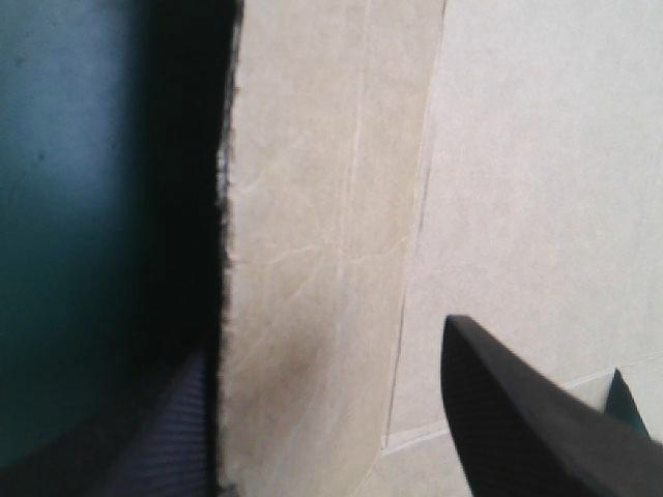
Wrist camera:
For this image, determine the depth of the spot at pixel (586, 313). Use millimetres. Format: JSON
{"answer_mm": 273}

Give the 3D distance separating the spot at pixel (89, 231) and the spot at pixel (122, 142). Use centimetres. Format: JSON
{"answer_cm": 2.4}

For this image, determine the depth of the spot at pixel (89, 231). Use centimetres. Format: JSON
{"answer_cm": 12.8}

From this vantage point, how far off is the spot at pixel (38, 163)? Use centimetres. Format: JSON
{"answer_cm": 11.9}

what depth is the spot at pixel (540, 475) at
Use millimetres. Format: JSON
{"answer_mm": 70}

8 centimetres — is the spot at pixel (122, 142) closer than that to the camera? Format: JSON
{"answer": false}

